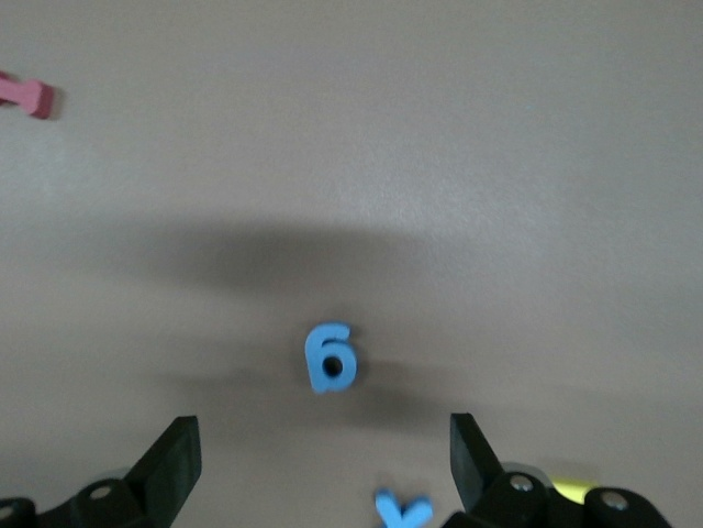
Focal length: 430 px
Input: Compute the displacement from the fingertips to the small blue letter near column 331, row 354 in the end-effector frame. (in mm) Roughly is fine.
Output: Right: 0 mm, then up: 11 mm, then forward: 46 mm
